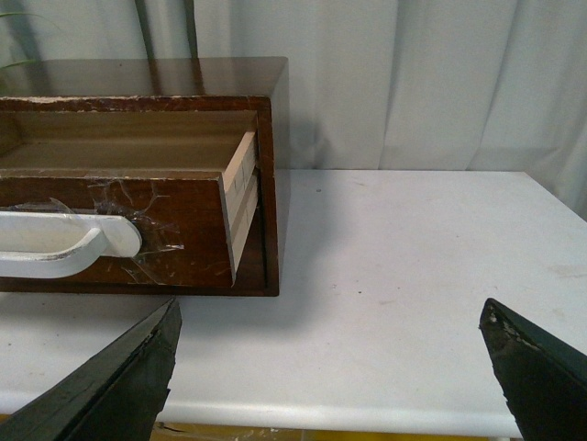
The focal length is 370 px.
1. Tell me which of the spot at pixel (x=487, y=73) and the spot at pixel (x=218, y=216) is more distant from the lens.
the spot at pixel (x=487, y=73)
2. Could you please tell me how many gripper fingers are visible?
Two gripper fingers.
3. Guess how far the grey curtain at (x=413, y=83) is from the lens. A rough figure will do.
57 cm
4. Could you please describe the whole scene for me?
A dark brown wooden unit with an open drawer stands on the left side of a white table, and the drawer has a white handle on its front. Pale curtains hang behind the table, and two dark gripper fingers reach in from the bottom corners.
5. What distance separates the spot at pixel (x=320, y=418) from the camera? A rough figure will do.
29 cm
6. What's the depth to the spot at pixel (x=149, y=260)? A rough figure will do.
23 cm
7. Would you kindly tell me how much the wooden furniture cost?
I'm sorry, but I can't tell its price from the photo.
